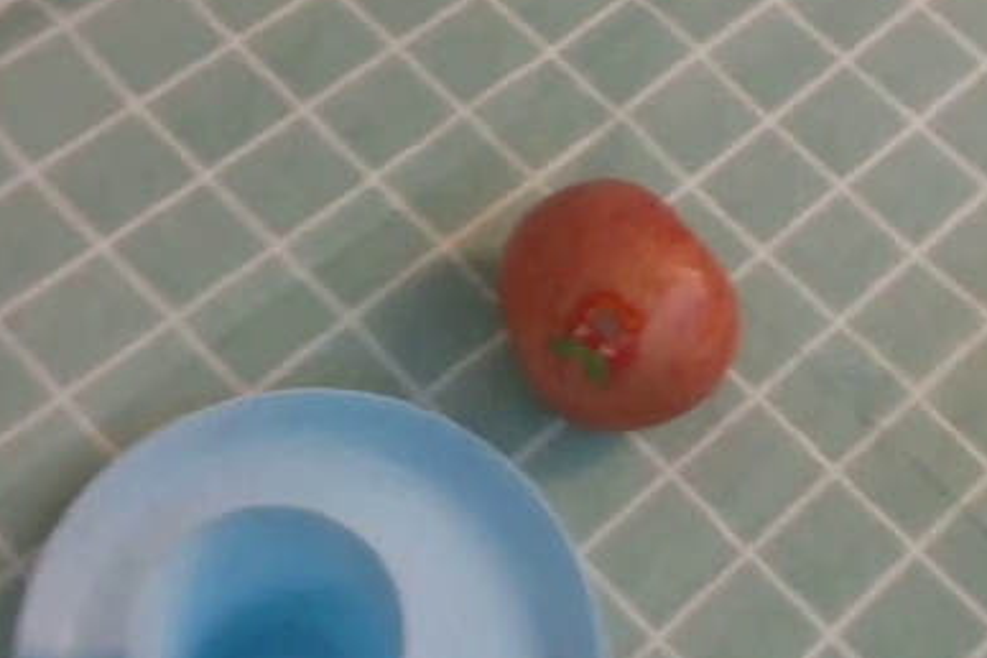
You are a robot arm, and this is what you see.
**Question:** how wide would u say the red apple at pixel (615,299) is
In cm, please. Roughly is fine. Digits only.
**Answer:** 8

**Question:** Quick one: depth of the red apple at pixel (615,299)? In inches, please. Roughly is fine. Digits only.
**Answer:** 21

